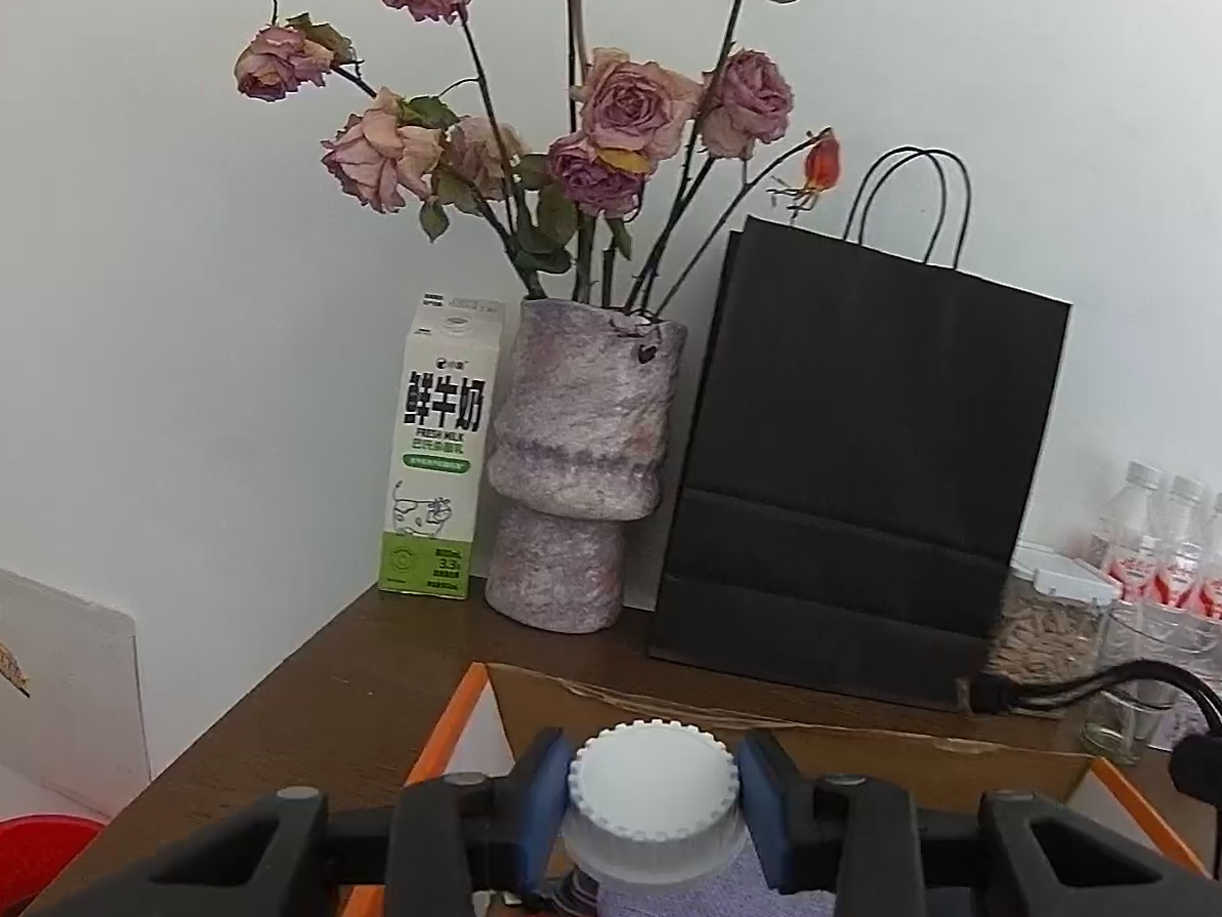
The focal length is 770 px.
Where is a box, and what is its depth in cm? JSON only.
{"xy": [449, 372], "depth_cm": 54.0}
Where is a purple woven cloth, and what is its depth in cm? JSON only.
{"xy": [727, 913], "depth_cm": 22.0}
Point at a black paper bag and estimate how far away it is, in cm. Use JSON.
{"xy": [876, 396], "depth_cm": 51.9}
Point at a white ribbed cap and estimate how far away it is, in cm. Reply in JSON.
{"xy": [654, 817], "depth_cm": 12.3}
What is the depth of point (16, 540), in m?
0.71
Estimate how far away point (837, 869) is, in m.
0.09
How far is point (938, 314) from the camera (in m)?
0.50
